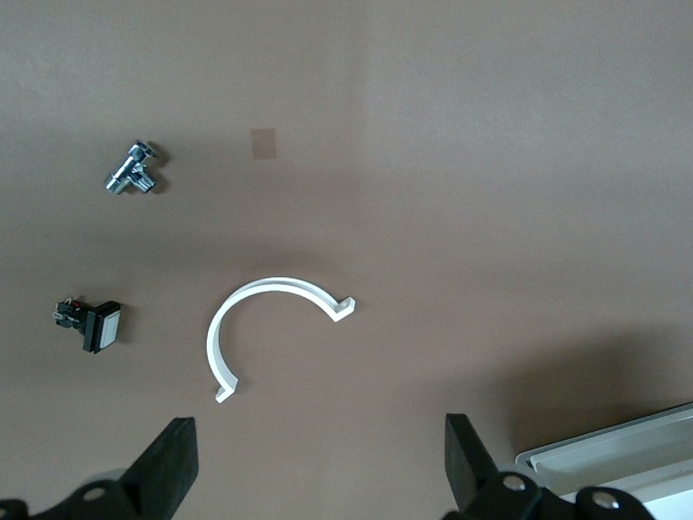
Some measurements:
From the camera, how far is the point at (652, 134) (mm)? 431
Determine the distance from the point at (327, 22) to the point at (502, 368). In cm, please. 43
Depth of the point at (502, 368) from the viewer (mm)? 513
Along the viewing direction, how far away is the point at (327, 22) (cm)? 39
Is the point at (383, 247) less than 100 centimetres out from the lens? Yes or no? yes
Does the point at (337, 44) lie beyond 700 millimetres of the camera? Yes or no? no
